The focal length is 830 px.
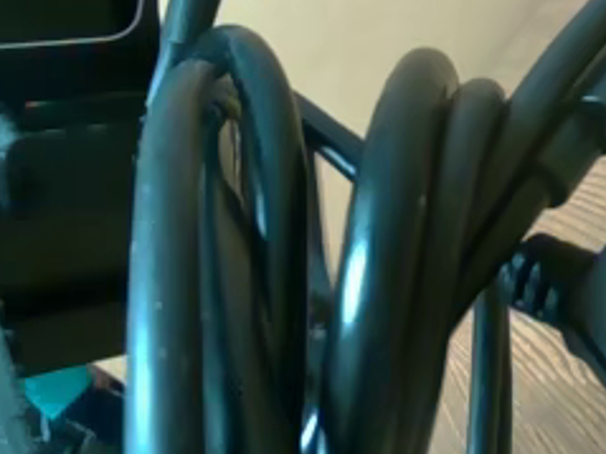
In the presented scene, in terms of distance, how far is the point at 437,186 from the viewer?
0.087 meters

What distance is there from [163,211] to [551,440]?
438 millimetres

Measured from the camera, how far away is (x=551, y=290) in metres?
0.113

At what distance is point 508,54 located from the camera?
36.33 inches

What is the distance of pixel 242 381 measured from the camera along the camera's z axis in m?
0.073

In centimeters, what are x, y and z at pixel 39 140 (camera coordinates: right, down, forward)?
(-5.7, -1.8, 17.9)

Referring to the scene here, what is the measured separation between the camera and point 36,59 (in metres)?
0.180

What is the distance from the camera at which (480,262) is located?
0.307 ft

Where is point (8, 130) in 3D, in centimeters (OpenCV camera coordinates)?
(-6.4, -2.1, 18.0)

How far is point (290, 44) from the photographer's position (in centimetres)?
92.7

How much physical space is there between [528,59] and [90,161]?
747 mm

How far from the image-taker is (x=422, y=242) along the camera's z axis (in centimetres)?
8.3

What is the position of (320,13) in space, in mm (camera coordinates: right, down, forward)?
(20, -233, 924)

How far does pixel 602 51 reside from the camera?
10.9 centimetres

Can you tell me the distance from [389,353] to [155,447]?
2.5 centimetres
